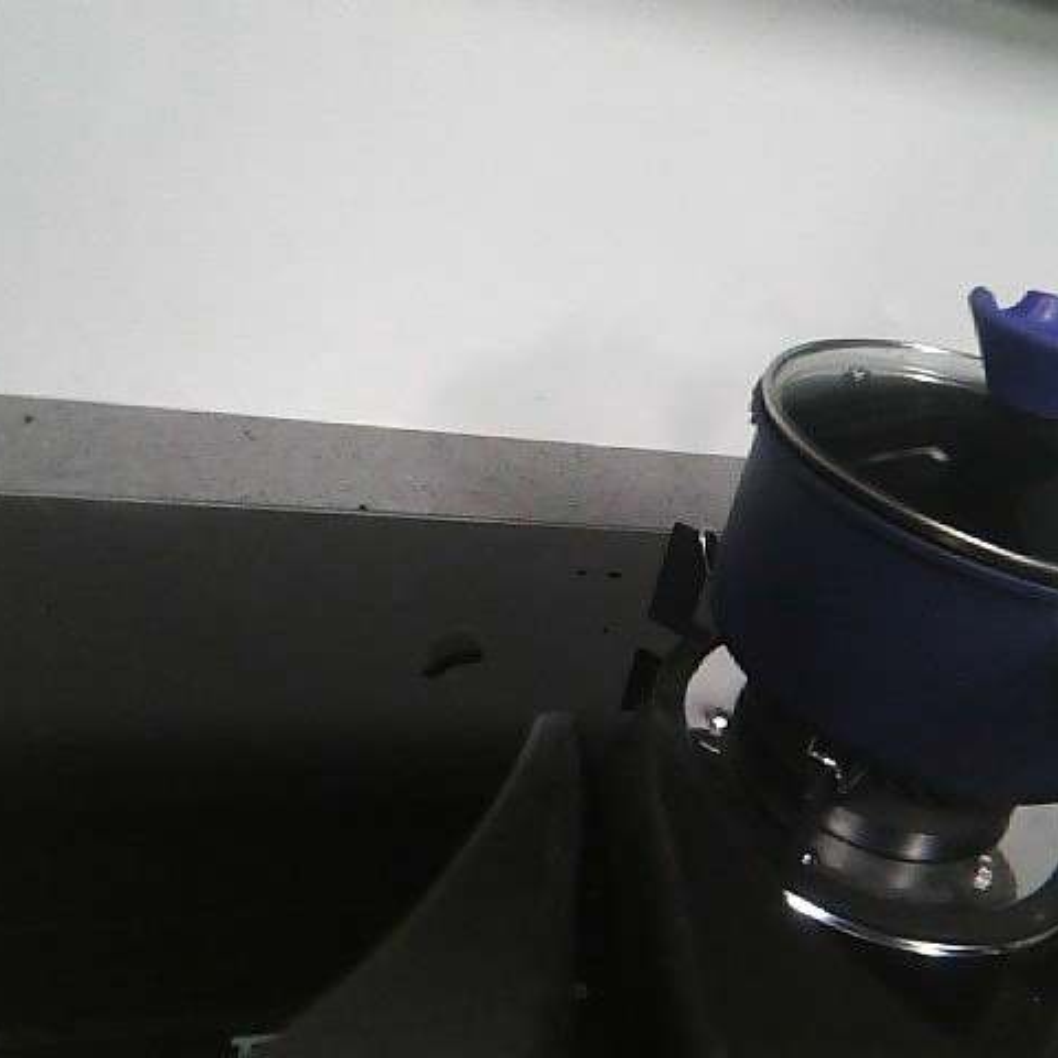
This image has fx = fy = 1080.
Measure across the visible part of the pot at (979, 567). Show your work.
Actual span ≈ 16.6 cm
Opposite edges: (1003, 804), (1039, 292)
Apparent span = √((1039 - 1003)² + (804 - 292)²) = 513 px
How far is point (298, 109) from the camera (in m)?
0.503
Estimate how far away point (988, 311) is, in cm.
33.8
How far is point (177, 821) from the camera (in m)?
0.345
